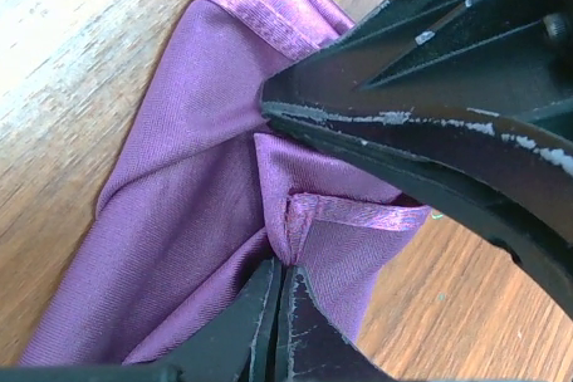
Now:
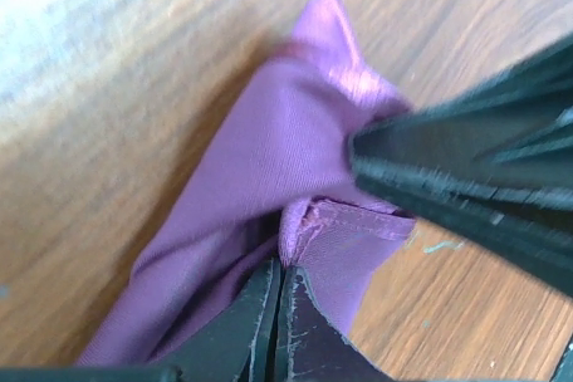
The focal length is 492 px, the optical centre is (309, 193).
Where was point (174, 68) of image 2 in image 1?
[124, 33]
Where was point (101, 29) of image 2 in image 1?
out of view
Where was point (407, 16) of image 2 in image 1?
out of view
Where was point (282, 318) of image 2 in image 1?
on the gripper
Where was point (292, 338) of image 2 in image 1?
on the gripper
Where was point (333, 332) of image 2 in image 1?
on the gripper
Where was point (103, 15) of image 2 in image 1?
out of view
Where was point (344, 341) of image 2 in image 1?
on the gripper
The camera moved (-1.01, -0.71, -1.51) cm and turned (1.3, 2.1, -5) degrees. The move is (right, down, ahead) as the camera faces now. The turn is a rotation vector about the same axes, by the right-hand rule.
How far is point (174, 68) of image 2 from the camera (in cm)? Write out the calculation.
Same point in image 1: (124, 33)
Lens distortion: small
With the camera's turn undone = (124, 33) rotated by (-1.3, -2.1, 5) degrees = (119, 27)
Parallax in x = 119 - 174 = -55 px
Pixels from centre = 119 - 309 = -190 px
Depth = (focal length · move right - pixels from centre · move ahead) / parallax = (492 · (-1.01) - (-190) · (-1.51)) / (-55) = (-496.92 - 286.9) / (-55) = -783.82 / (-55) = 14.3 cm
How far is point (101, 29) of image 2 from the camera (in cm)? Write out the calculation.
Same point in image 1: out of view, so can't triangulate
Depth by eye ≈ 13.0 cm
